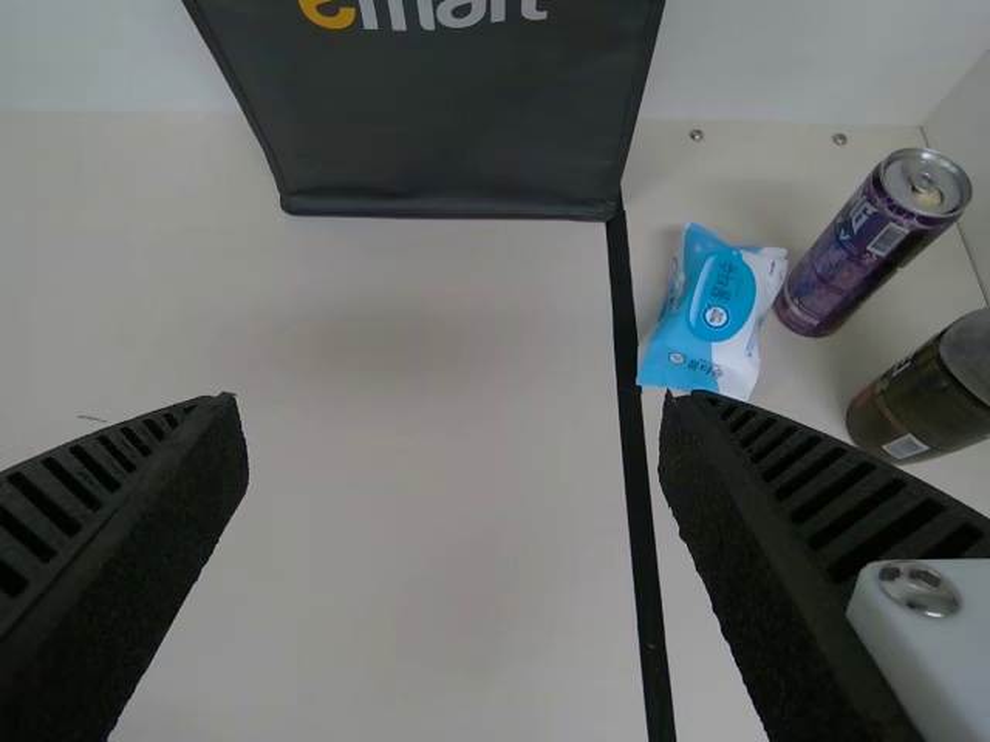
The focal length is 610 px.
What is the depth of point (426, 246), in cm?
53.0
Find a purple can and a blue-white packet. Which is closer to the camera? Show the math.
Purple can: at (916, 194), depth: about 37.0 cm
Blue-white packet: at (723, 286), depth: about 45.0 cm
Comparison: 37.0 < 45.0
Answer: purple can
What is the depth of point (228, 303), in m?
0.503
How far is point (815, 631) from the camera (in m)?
0.063
